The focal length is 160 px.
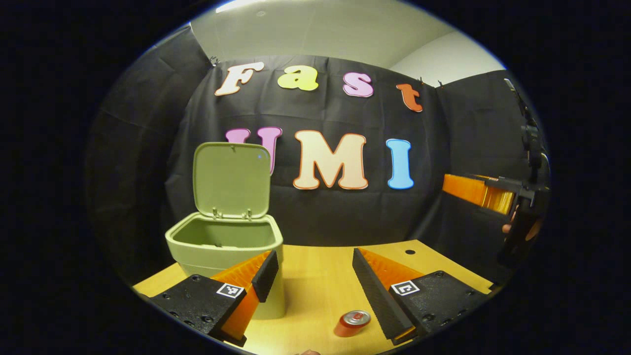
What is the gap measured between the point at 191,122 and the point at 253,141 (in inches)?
18.59

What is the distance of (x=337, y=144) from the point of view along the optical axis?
0.705 meters

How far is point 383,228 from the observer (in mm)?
731

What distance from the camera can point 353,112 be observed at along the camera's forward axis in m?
0.711

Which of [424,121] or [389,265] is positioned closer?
[389,265]

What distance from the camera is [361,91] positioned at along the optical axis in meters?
0.719

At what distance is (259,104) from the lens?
0.679m

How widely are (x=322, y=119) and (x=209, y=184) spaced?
595 mm

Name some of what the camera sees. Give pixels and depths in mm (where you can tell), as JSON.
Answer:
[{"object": "red pop can", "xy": [352, 323]}, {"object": "pale green plastic bin", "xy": [224, 246]}, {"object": "wooden desktop", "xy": [315, 266], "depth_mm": 515}]

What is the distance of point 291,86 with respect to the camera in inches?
27.42

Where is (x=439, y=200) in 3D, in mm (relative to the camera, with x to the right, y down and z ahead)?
(696, 131, 671)

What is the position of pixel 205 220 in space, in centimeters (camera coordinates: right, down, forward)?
(-26.9, 11.2, 30.5)

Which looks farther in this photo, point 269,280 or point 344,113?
point 344,113

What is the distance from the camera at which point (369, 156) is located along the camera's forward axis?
2.332 ft

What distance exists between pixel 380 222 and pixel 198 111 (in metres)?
1.247

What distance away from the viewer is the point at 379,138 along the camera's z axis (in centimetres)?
71.2

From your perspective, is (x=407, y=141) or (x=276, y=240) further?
(x=407, y=141)

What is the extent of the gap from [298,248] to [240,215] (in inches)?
16.65
